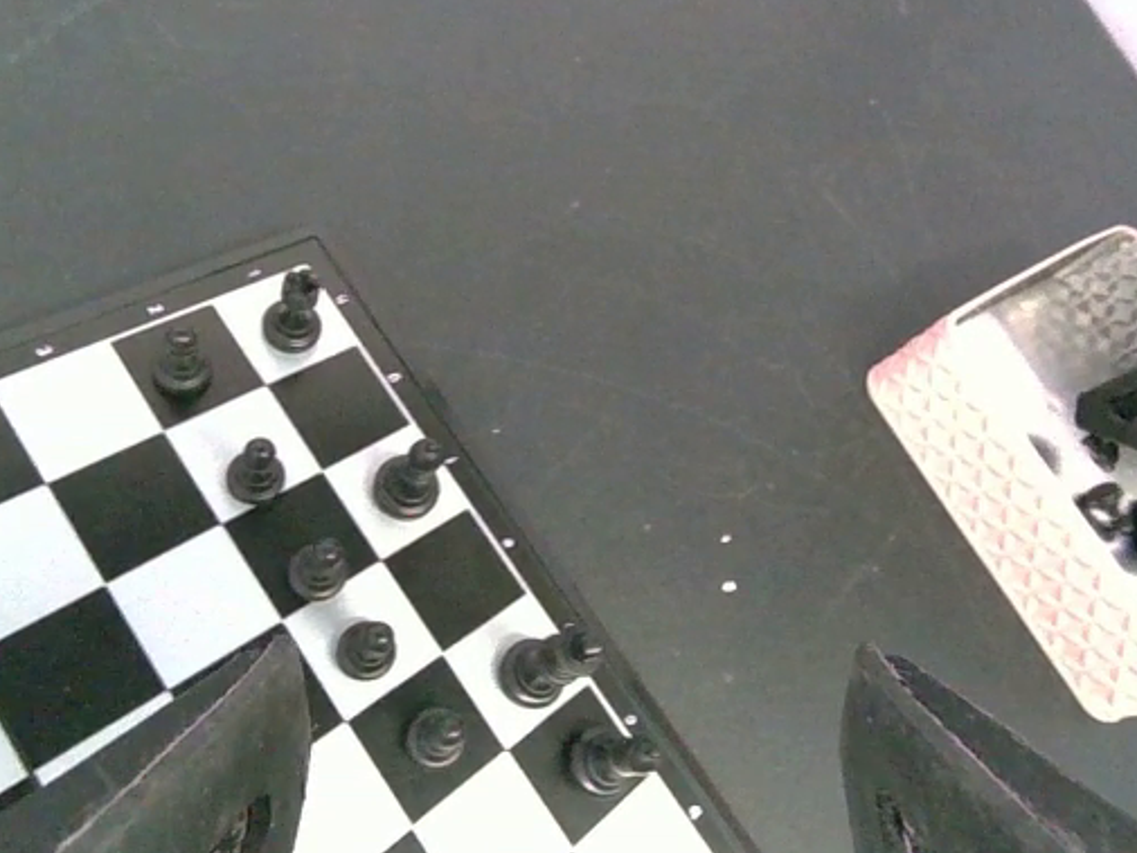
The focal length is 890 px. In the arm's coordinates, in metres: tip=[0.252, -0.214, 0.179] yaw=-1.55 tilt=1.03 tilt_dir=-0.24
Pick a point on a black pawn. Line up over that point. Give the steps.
Black pawn: at (257, 471)
Going straight down, the gripper lands at: (340, 817)
Error right in the image ≈ -0.036 m
Error up in the image ≈ 0.083 m
Image right, in the arm's axes = (cos(yaw), sin(yaw)) = (cos(-1.55), sin(-1.55)) = (0.021, -1.000)
Image up, in the arm's axes = (-sin(yaw), cos(yaw)) = (1.000, 0.021)
Move = error right * image right + error up * image up = -0.036 * (0.021, -1.000) + 0.083 * (1.000, 0.021) = (0.082, 0.038) m
New position = tip + move = (0.252, -0.214) + (0.082, 0.038) = (0.334, -0.176) m
Distance to move = sqrt(0.082^2 + 0.038^2) = 0.090 m
Already lined up (within 0.02 m)? 0.090 >= 0.02, so no
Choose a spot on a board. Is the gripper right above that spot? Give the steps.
Board: at (57, 559)
Going straight down, the gripper lands at: (340, 817)
Error right in the image ≈ -0.079 m
Error up in the image ≈ 0.056 m
Image right, in the arm's axes = (cos(yaw), sin(yaw)) = (cos(-1.55), sin(-1.55)) = (0.021, -1.000)
Image up, in the arm's axes = (-sin(yaw), cos(yaw)) = (1.000, 0.021)
Move = error right * image right + error up * image up = -0.079 * (0.021, -1.000) + 0.056 * (1.000, 0.021) = (0.054, 0.080) m
New position = tip + move = (0.252, -0.214) + (0.054, 0.080) = (0.306, -0.134) m
Distance to move = sqrt(0.054^2 + 0.080^2) = 0.097 m
Lined up (within 0.02 m)? 0.097 >= 0.02, so no
